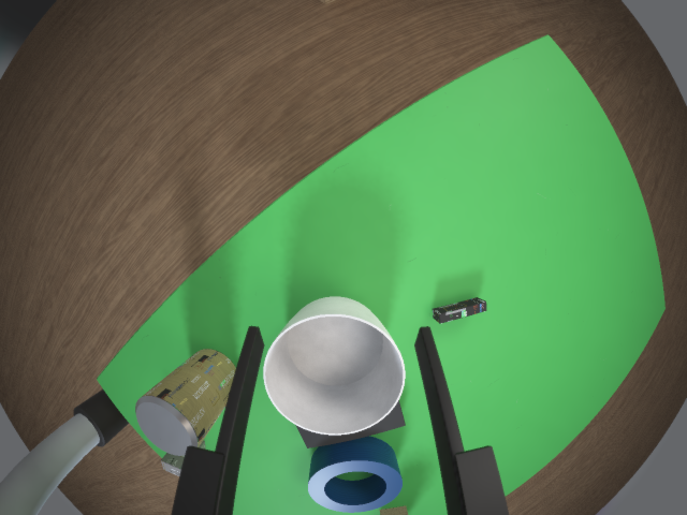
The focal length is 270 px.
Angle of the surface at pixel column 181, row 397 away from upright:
0°
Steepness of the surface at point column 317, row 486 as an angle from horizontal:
0°
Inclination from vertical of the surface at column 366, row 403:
2°
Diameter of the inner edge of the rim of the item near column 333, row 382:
10.9 cm
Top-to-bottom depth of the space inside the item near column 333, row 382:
8.0 cm
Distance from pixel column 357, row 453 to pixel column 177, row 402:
20.2 cm
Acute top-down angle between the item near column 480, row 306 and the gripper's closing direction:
11°
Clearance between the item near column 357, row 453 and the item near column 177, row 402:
12.8 cm
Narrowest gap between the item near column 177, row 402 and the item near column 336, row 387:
6.3 cm
